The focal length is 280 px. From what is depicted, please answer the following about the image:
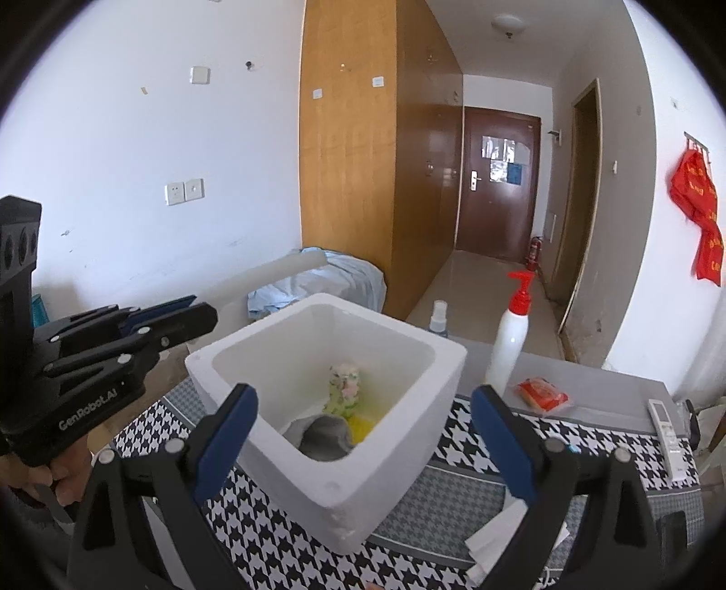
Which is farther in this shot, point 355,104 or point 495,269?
point 495,269

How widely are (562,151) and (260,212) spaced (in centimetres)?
298.9

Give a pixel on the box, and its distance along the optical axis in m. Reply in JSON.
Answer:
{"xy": [390, 454], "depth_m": 0.139}

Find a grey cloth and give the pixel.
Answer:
(327,438)

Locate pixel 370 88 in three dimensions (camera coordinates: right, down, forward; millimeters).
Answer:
(34, -1103, 1072)

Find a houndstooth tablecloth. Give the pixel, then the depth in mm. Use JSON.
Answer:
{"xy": [282, 536], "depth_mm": 201}

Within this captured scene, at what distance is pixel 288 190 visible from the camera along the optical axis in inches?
56.33

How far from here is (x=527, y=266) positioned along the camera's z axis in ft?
10.412

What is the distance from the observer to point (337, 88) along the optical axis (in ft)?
3.707

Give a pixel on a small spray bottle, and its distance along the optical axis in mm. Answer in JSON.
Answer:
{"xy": [438, 317], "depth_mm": 377}

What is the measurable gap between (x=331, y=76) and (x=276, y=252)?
3.475 feet

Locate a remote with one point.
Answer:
[667, 431]

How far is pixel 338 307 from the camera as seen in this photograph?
291mm

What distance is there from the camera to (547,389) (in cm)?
34.6

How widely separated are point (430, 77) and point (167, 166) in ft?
5.760

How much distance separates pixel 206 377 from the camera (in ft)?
0.605

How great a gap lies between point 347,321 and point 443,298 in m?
2.196

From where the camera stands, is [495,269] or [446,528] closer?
[446,528]

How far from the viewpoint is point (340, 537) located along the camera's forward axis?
0.141 m

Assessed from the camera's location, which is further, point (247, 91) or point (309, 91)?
point (309, 91)

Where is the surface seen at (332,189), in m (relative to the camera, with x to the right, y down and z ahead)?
(-0.169, -0.655, 1.422)

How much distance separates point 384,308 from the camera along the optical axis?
5.073 ft

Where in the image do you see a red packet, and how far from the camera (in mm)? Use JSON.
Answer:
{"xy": [542, 393], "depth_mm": 344}
